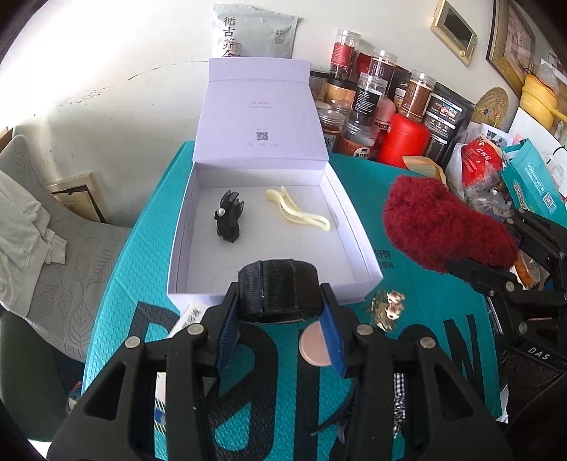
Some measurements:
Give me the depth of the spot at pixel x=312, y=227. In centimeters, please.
Estimated at 32.9 cm.
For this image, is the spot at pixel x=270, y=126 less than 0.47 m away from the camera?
Yes
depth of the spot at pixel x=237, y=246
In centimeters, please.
It's 29.2 cm away.
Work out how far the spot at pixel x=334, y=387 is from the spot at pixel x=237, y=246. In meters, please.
0.216 m or so.
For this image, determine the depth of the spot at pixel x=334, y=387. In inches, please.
Around 7.3 in.
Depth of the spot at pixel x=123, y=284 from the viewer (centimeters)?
That's 23.1 cm.
